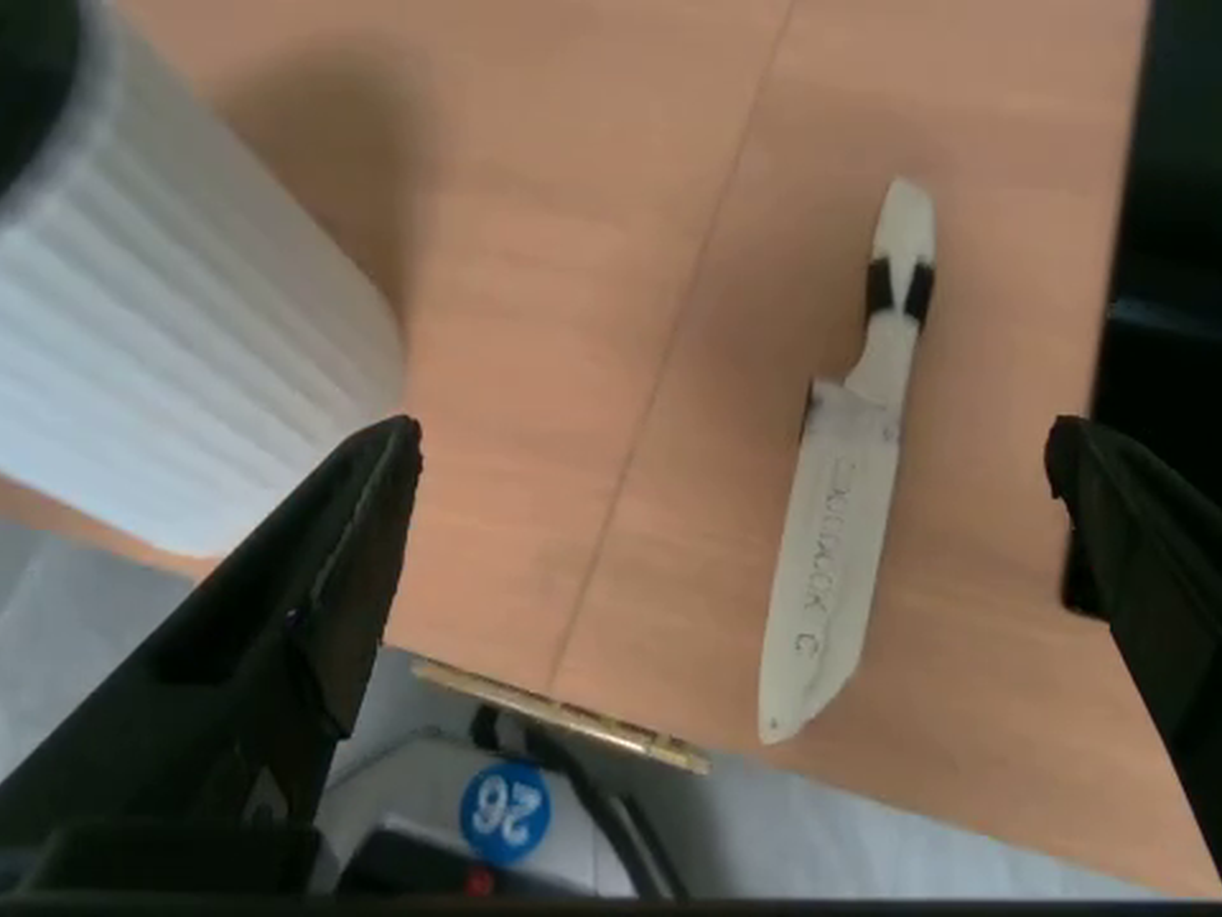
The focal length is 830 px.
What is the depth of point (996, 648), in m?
0.353
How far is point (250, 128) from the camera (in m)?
0.497
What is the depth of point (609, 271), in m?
0.438
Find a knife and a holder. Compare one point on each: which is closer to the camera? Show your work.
Knife: at (851, 485), depth ≈ 37.2 cm
Holder: at (123, 332), depth ≈ 26.8 cm
Compare the depths: 26.8 < 37.2
Closer: holder
